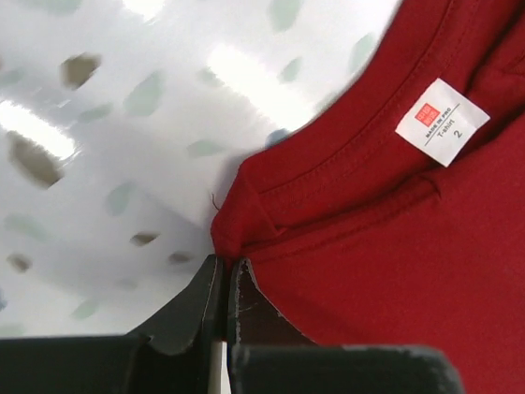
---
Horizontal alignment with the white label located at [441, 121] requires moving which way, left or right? Right
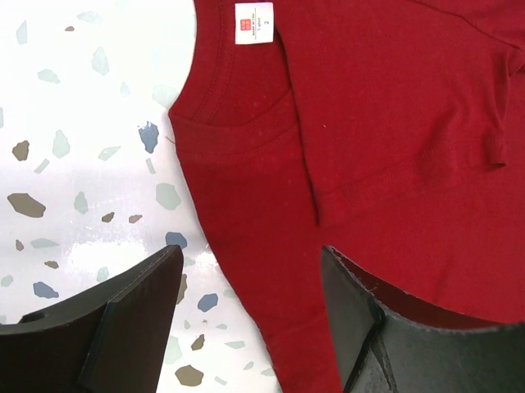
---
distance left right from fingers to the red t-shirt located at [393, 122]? 107 millimeters right
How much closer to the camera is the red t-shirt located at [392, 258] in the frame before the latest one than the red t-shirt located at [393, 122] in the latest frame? 89 millimeters
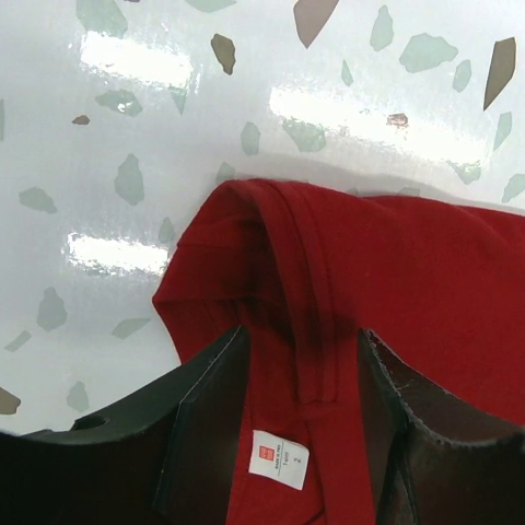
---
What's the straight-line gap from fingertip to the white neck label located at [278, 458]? Around 71 millimeters
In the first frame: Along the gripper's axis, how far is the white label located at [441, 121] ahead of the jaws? Around 38 millimeters
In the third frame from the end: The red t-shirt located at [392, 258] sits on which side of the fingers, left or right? Right
